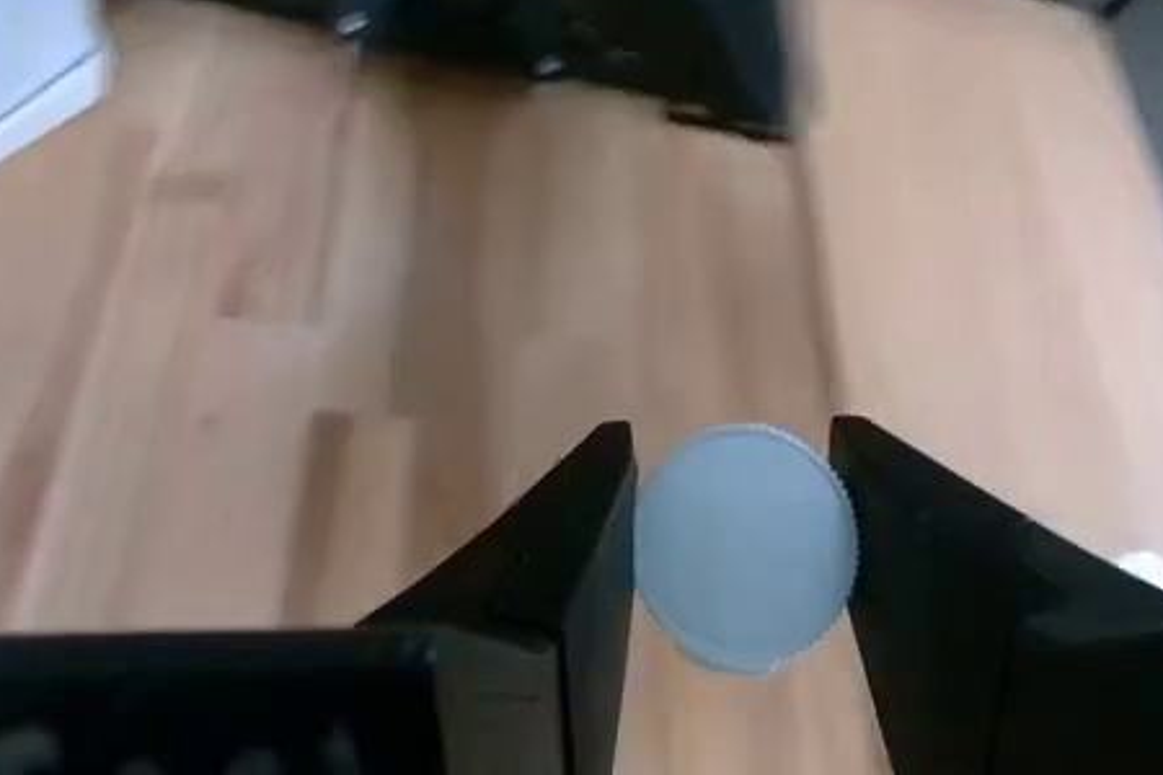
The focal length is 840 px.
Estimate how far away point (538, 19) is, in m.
0.468
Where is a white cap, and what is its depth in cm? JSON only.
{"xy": [743, 530], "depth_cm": 9.1}
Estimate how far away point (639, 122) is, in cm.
49.8
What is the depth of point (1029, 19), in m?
0.421
